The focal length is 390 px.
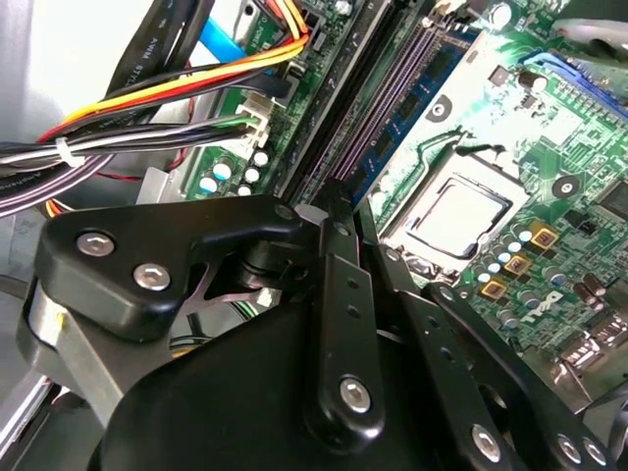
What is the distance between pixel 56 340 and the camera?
0.076 meters

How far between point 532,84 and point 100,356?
0.163 meters

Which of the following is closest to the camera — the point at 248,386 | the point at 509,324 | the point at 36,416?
the point at 248,386

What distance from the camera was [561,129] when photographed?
16.5 centimetres

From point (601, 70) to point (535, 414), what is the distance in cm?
10.5

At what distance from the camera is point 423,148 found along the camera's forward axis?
0.170m

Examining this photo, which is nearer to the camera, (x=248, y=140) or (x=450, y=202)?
(x=248, y=140)

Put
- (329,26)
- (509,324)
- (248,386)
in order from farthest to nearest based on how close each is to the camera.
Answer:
(509,324)
(329,26)
(248,386)

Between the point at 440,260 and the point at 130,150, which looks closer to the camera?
the point at 130,150

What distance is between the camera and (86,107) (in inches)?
4.42

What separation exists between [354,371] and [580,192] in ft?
0.550

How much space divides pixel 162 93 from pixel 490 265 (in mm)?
167

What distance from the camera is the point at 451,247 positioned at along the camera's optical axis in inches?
7.53

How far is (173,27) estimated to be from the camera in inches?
3.97

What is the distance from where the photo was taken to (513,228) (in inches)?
7.42

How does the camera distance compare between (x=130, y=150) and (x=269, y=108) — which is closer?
(x=130, y=150)

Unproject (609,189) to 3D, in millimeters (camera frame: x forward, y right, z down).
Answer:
(179, 138, -20)

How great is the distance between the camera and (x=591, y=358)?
228mm

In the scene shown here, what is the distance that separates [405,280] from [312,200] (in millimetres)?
68

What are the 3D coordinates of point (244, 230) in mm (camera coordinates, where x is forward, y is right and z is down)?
(103, -18, -1)

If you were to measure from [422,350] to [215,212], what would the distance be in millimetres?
61

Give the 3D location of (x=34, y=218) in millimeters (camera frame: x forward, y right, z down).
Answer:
(164, -118, -6)

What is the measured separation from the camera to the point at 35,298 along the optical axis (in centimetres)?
7.6
